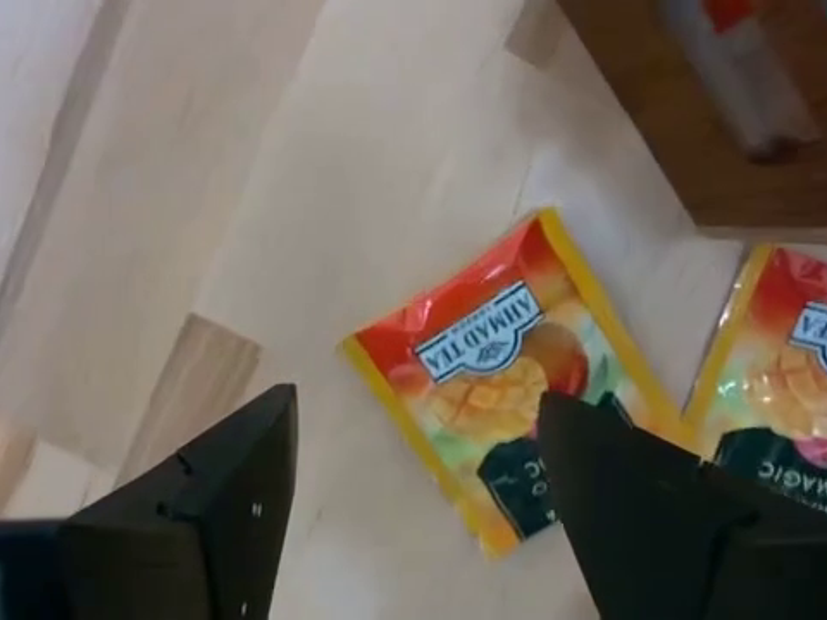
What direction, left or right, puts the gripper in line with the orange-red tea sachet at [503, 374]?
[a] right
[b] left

a

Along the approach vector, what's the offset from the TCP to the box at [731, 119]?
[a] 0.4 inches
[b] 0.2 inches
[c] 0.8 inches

c

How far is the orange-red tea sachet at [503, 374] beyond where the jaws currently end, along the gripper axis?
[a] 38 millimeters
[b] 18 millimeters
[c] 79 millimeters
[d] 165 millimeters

a

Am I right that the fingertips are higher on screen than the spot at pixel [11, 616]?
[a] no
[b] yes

b

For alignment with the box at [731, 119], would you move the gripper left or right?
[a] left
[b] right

b

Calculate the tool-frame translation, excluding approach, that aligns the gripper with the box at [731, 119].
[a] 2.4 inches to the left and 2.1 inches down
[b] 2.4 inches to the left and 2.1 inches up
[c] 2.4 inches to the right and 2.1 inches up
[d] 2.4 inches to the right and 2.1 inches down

c

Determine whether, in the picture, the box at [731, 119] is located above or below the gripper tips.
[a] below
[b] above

b

